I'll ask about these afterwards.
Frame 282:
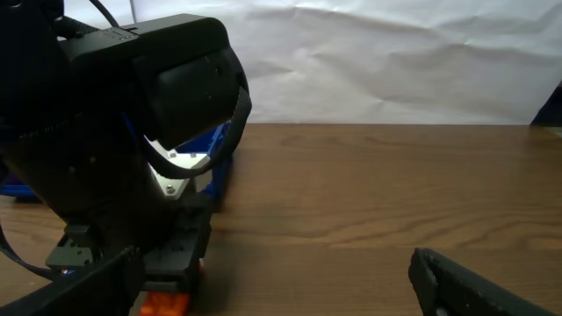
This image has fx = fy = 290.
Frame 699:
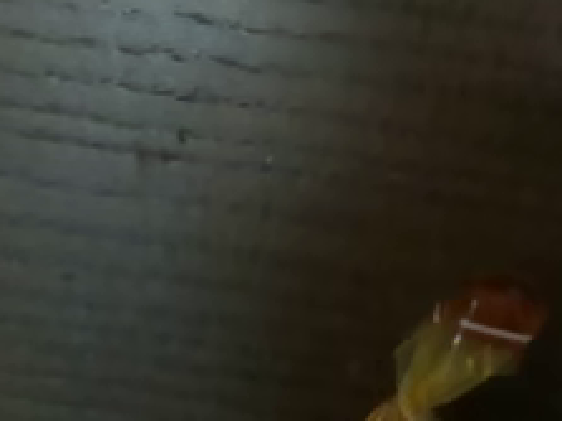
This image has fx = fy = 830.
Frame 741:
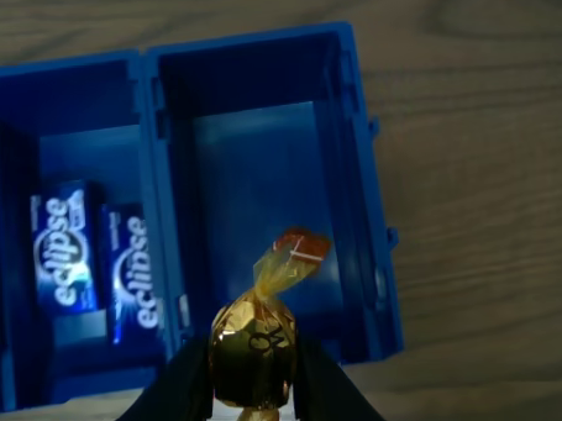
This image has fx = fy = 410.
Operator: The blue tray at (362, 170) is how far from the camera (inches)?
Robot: The distance from the camera to the blue tray at (362, 170) comes out to 7.2 in.
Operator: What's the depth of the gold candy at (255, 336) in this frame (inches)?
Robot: The estimated depth of the gold candy at (255, 336) from the camera is 3.4 in.
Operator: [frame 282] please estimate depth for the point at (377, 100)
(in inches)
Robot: The estimated depth of the point at (377, 100) from the camera is 22.8 in.
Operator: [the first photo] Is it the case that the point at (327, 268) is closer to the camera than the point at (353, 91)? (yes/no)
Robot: Yes
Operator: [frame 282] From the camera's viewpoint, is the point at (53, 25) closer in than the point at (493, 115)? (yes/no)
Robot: Yes
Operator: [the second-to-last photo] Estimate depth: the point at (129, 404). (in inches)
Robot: Measured from the camera, the point at (129, 404) is 4.0 in away.
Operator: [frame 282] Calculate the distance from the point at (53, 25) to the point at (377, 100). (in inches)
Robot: Measured point to point, the point at (53, 25) and the point at (377, 100) are 21.5 in apart.
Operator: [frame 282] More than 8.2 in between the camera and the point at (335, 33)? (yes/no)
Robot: Yes
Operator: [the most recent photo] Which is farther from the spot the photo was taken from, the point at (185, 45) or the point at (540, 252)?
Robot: When the point at (185, 45) and the point at (540, 252) are compared by camera distance, the farther is the point at (540, 252).
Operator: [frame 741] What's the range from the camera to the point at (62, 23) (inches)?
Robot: The point at (62, 23) lies at roughly 10.6 in from the camera.
